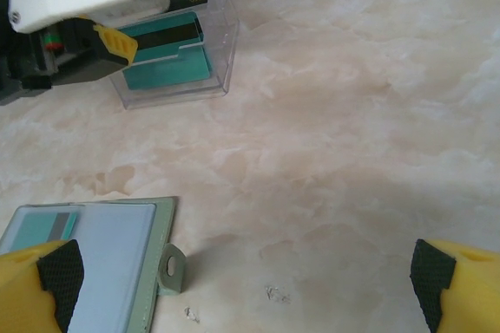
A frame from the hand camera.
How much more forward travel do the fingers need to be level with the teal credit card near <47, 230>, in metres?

0.133 m

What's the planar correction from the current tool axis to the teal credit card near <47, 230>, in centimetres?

Left: 15.4 cm and down: 11.2 cm

